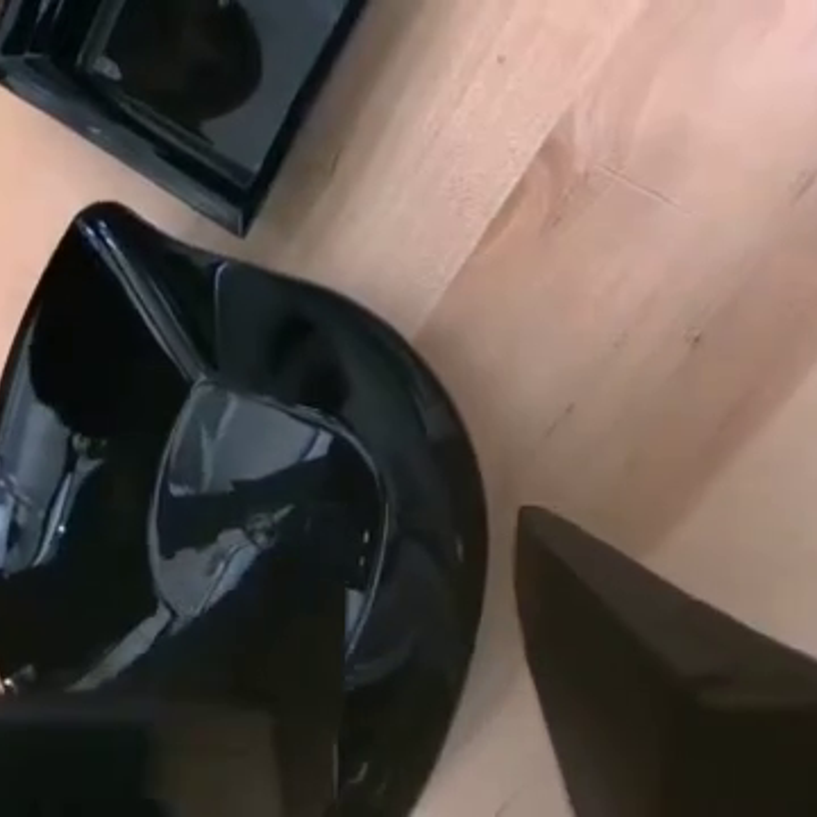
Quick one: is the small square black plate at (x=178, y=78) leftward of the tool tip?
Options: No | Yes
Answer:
Yes
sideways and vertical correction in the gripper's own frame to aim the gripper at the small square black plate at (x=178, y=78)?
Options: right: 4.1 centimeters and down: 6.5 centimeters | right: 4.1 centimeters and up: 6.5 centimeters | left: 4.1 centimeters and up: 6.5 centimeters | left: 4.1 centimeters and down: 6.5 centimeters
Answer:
left: 4.1 centimeters and up: 6.5 centimeters
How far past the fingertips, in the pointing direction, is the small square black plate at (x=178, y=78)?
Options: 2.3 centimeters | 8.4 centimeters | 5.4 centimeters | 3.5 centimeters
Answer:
3.5 centimeters
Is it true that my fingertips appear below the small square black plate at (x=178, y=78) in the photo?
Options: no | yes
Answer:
yes
